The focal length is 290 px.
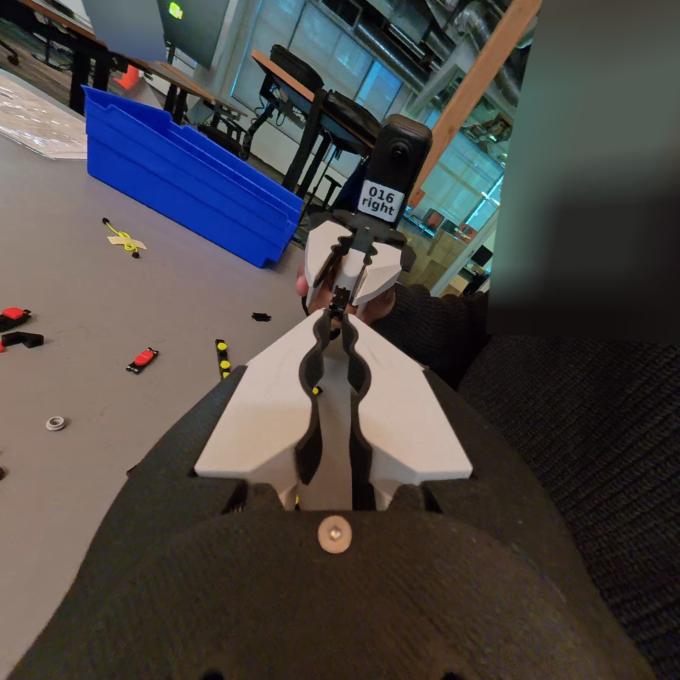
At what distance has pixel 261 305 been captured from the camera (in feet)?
1.282

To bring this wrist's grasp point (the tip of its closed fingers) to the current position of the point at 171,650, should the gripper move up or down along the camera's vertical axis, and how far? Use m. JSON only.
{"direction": "down", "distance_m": 0.056}

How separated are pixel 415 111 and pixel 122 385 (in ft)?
20.464

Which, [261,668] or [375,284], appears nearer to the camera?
[261,668]

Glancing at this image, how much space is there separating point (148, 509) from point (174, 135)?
69.2cm

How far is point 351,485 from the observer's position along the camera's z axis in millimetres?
245

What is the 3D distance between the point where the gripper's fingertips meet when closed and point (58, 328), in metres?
0.214

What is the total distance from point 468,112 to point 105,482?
10.333 feet

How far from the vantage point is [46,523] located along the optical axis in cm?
13.4

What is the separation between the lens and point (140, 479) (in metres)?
0.062

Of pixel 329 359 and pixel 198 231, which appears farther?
pixel 198 231

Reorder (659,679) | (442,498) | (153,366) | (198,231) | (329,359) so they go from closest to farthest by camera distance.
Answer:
(442,498) < (659,679) < (153,366) < (329,359) < (198,231)

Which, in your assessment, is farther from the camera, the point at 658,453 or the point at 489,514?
the point at 658,453

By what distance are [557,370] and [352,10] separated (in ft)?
22.057

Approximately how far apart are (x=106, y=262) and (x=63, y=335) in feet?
0.381

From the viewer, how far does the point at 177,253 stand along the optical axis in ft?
1.233

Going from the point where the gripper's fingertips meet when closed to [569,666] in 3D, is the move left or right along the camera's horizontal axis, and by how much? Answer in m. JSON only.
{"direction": "right", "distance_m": 0.030}

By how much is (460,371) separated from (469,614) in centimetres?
37.6

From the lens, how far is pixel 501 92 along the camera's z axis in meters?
3.202

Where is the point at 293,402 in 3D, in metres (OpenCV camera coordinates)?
(-0.013, 0.018, 0.082)

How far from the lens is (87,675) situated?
36 mm

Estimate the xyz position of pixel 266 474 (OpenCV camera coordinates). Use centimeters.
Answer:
(-1.7, 3.0, 6.4)

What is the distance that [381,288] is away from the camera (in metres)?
0.184

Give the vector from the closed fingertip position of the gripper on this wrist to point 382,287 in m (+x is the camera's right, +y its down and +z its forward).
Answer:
(0.028, -0.020, 0.033)

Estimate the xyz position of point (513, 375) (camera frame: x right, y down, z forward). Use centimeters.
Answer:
(14.8, 3.1, 24.3)

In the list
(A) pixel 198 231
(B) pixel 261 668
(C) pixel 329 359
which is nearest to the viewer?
(B) pixel 261 668

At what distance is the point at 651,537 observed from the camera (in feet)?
0.427
